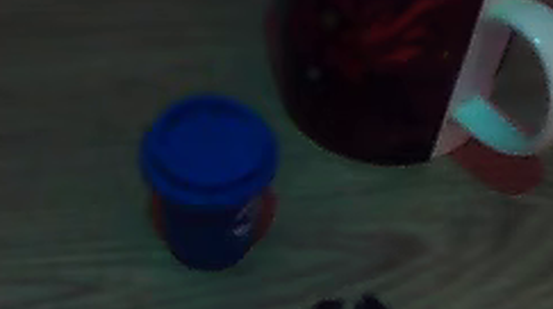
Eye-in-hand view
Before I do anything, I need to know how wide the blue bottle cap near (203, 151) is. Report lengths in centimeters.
3.5
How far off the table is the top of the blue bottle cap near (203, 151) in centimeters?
4.2
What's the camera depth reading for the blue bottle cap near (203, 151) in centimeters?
26.8
